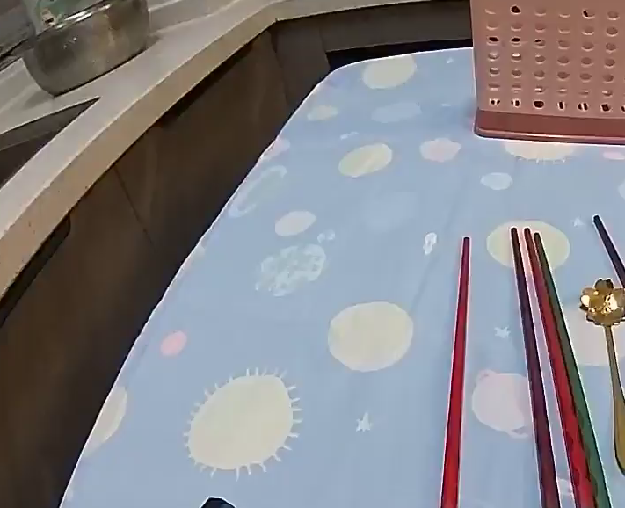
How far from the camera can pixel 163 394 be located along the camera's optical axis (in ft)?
1.02

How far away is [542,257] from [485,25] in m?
0.21

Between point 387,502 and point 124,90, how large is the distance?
2.113ft

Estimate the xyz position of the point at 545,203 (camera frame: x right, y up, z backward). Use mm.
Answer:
(162, 39, -357)

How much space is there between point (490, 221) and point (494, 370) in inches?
5.05

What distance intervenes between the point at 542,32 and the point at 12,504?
61.1 cm

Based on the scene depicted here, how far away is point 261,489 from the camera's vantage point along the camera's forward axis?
0.802 feet

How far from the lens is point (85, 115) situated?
0.66 meters

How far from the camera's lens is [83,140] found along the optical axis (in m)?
0.57

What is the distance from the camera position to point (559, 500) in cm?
19.5

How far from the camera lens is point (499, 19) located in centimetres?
38.4

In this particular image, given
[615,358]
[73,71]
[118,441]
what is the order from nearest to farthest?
[615,358] < [118,441] < [73,71]

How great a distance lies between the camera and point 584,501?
0.619 ft

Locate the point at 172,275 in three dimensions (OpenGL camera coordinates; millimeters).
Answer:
(-191, -24, -720)

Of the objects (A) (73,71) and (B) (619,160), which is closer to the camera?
(B) (619,160)

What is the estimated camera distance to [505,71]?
1.347ft

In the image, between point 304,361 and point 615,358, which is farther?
point 304,361
